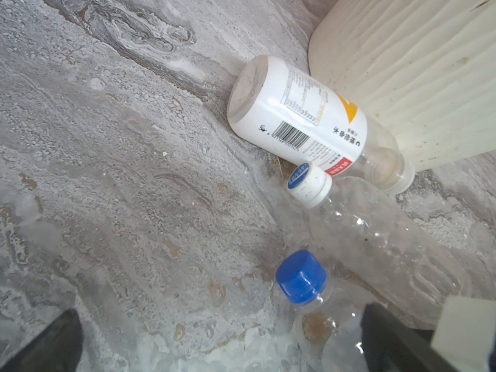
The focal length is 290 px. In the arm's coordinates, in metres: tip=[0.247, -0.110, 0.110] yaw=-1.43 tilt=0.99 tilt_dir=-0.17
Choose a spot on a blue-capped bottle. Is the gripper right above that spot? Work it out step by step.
Blue-capped bottle: pixel (330, 302)
Going straight down, the gripper lands at: (148, 318)
Gap right in the image ≈ 0.113 m
Gap up in the image ≈ 0.007 m
Image right, in the arm's axes = (cos(yaw), sin(yaw)) = (cos(-1.43), sin(-1.43)) = (0.140, -0.990)
Image up, in the arm's axes = (-sin(yaw), cos(yaw)) = (0.990, 0.140)
Move = gap right × image right + gap up × image up = 0.113 × (0.140, -0.990) + 0.007 × (0.990, 0.140) = (0.023, -0.111) m
Target = tip + move = (0.247, -0.110) + (0.023, -0.111) = (0.270, -0.221) m
Length of the move = √(0.023² + (-0.111)²) = 0.113 m
Lined up (within 0.02 m)? 0.113 ≥ 0.02, so no
